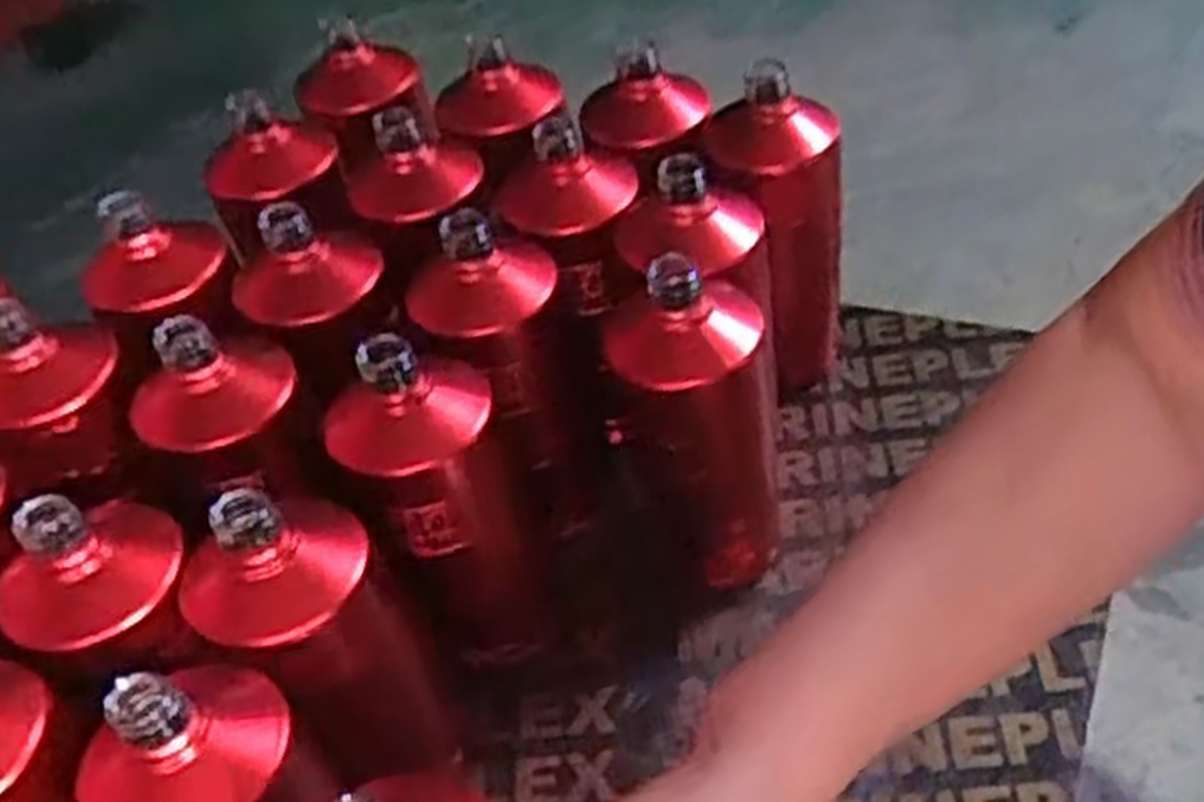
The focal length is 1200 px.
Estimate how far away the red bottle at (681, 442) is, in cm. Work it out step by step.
Endpoints: (676, 253), (716, 590)
True size: about 18.5 cm
Size in the image = sqrt((716 - 676)^2 + (590 - 253)^2) = 339 px
Distance = focal length * true size / size in the image = 1200 * 18.5 / 339 = 65.5 cm
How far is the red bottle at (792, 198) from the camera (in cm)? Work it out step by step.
Endpoints: (745, 73), (836, 351)
True size: about 18.3 cm
Size in the image = sqrt((836 - 745)^2 + (351 - 73)^2) = 293 px
Distance = focal length * true size / size in the image = 1200 * 18.3 / 293 = 74.9 cm
